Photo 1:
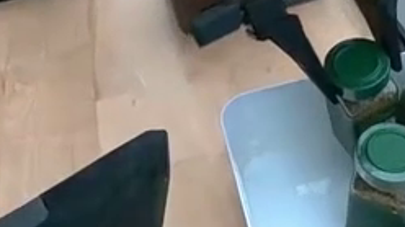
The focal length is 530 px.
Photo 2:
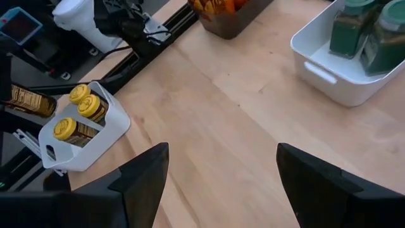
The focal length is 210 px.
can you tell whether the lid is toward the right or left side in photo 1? right
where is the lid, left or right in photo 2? left
